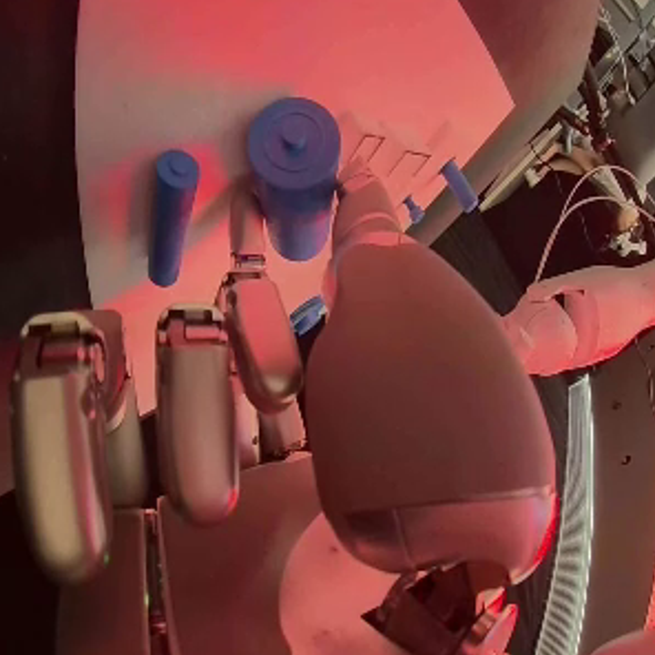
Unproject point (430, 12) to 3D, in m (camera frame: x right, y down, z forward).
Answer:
(0.046, -0.105, 0.093)

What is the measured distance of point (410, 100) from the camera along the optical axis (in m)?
0.141

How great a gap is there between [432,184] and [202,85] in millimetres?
266

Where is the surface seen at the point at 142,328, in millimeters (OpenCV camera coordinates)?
(-109, 3, 156)

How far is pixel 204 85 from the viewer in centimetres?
6.9

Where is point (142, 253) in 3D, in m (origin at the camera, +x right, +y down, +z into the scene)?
(-0.078, -0.024, 0.109)

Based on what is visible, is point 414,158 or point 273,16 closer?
point 273,16

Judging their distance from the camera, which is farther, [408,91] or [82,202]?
[408,91]

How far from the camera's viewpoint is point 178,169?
0.077 metres

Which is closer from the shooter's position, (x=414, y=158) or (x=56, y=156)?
(x=56, y=156)

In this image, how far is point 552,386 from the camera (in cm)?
241.0

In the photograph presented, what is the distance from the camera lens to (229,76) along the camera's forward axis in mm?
72

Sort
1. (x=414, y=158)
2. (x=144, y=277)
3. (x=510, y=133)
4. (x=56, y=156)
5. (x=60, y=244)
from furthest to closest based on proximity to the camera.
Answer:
(x=510, y=133)
(x=414, y=158)
(x=144, y=277)
(x=60, y=244)
(x=56, y=156)

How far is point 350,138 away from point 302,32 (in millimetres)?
54

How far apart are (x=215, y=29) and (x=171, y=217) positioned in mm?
48

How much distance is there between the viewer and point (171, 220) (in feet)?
0.280

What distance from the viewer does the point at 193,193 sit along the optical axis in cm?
8.3

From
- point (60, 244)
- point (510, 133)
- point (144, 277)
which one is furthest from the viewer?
point (510, 133)

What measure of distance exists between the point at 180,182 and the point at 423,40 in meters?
0.117

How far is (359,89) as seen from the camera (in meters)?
0.112

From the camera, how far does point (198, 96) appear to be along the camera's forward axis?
0.071m

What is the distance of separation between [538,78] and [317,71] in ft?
1.099

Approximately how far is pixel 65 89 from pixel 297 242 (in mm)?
96
